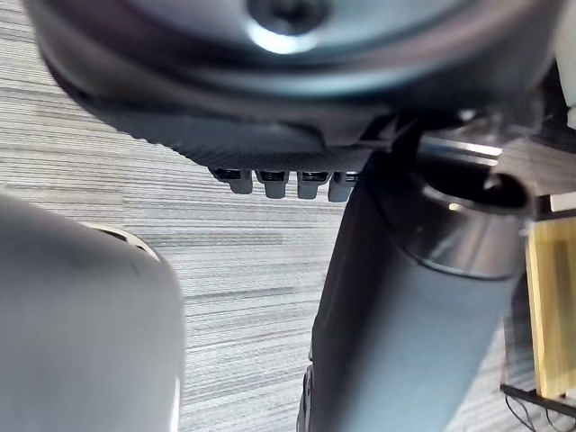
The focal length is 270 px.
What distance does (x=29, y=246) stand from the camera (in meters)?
0.10

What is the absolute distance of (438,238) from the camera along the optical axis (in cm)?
3.8

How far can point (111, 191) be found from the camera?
0.47 m

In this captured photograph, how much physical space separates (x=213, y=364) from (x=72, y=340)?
1.603 feet

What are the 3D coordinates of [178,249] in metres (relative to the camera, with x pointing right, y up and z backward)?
(-0.231, -0.038, -0.513)

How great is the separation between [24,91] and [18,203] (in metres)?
0.51

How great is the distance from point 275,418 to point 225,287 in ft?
0.98

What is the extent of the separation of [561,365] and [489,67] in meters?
1.08

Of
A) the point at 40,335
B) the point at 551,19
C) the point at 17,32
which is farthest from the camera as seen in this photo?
the point at 17,32

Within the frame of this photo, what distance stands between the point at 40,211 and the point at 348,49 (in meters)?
0.16

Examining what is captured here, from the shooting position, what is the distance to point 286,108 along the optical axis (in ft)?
0.14

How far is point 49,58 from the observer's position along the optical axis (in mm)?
46

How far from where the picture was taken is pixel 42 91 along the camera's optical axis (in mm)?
439

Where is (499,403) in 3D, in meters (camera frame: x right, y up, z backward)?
(0.641, -0.558, -0.850)

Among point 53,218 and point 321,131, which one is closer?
point 321,131

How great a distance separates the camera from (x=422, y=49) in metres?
0.04

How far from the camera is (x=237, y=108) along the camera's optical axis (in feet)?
0.14

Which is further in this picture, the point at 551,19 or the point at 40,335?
the point at 40,335

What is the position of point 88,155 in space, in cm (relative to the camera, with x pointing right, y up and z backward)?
(-36.2, 12.8, -46.1)

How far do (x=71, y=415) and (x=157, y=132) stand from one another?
5.47 inches

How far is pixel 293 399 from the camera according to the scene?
586 mm

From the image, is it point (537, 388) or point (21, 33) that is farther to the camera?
point (537, 388)

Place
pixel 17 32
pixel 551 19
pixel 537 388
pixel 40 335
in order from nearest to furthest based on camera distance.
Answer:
1. pixel 551 19
2. pixel 40 335
3. pixel 17 32
4. pixel 537 388
